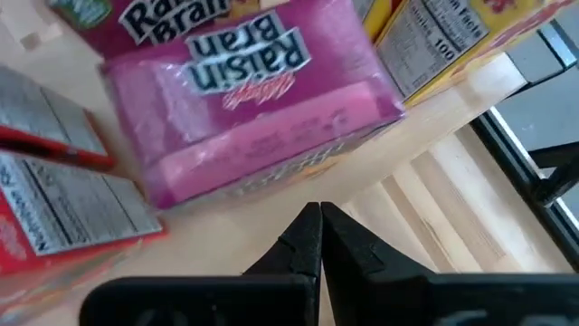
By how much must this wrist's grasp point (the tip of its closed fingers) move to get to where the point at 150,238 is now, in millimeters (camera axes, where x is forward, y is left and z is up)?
(48, 88, -22)

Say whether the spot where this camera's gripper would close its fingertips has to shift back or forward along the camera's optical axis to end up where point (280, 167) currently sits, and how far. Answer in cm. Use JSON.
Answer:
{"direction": "back", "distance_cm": 2.6}

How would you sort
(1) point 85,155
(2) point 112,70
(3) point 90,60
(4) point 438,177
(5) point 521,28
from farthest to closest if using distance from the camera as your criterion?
(4) point 438,177 → (3) point 90,60 → (1) point 85,155 → (5) point 521,28 → (2) point 112,70

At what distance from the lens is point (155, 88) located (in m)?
0.069

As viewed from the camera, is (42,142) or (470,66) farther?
(470,66)

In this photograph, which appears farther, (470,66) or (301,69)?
(470,66)

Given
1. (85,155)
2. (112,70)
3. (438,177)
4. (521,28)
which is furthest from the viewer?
(438,177)

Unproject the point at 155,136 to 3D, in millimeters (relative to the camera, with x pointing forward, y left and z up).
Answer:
(68, 32, 6)

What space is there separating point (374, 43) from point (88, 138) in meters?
0.177

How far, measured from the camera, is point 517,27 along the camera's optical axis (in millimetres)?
111

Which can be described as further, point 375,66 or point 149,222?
point 149,222

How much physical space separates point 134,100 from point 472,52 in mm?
125

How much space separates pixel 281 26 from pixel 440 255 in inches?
13.76

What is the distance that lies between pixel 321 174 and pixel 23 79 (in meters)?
0.169

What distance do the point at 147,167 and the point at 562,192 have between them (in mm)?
429

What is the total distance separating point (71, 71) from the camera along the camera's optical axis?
0.189m

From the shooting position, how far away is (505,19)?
0.328 ft

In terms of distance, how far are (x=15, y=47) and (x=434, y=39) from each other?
1.455ft

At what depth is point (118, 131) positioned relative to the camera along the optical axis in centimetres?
18.6

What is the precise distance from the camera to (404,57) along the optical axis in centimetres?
15.0

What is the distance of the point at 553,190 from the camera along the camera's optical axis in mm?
333

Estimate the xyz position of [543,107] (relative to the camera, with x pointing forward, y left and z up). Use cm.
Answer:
(38.9, -33.3, 7.5)

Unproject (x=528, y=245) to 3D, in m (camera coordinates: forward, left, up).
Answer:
(0.350, -0.283, -0.099)

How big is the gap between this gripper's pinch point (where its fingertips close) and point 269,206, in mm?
84

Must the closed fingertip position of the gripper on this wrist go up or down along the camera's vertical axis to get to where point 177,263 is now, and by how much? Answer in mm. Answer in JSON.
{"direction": "down", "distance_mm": 42}

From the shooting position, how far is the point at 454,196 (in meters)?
0.353

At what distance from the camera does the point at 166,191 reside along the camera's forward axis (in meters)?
0.068
